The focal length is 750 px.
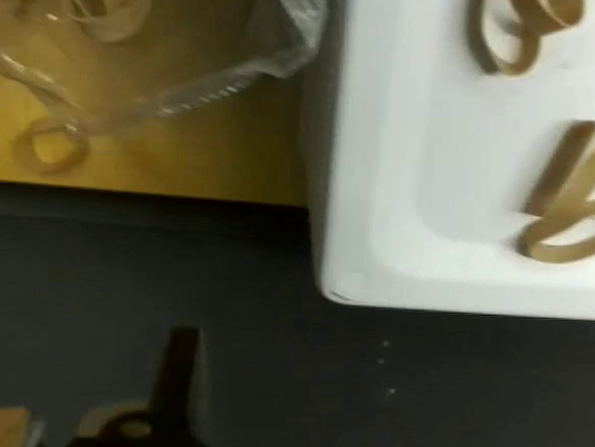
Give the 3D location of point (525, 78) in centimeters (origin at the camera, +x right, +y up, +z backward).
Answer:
(9.7, 6.1, -32.7)

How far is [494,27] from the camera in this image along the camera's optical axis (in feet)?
1.034

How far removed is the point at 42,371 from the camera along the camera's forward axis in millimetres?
485

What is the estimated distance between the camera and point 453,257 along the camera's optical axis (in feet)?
1.238

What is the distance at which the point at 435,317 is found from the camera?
1.708 ft

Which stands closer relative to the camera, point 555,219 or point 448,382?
point 555,219

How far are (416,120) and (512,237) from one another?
81 mm

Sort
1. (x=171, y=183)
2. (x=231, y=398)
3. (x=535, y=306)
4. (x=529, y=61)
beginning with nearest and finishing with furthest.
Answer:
(x=529, y=61) → (x=535, y=306) → (x=231, y=398) → (x=171, y=183)

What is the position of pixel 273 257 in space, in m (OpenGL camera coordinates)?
(-0.017, -0.025, -0.548)

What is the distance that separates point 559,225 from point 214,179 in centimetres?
25.3

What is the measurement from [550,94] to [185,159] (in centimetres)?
27.1

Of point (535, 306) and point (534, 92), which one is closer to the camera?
point (534, 92)

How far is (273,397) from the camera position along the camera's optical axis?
47.3 centimetres

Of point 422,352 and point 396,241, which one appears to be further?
point 422,352

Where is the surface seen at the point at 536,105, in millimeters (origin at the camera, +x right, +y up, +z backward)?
(103, 51, -334)

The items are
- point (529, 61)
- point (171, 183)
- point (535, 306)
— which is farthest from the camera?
point (171, 183)

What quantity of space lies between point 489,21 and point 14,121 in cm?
33.7

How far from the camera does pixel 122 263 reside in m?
0.542

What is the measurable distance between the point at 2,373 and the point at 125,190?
153 millimetres

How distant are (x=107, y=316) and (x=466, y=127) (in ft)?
0.955

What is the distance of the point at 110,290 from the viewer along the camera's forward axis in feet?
1.726

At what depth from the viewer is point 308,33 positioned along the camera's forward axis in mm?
229

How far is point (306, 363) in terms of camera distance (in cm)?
49.1
